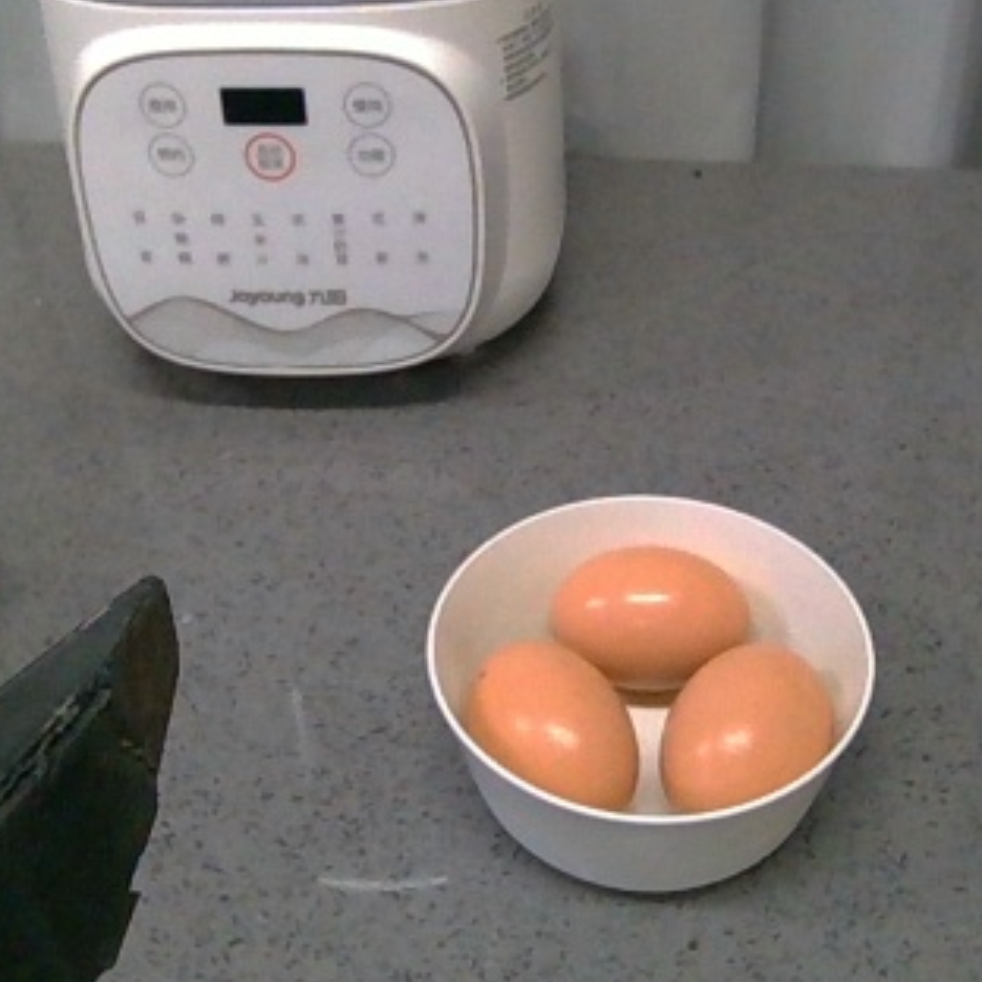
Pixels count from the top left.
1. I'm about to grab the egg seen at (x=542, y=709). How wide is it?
4.7 centimetres.
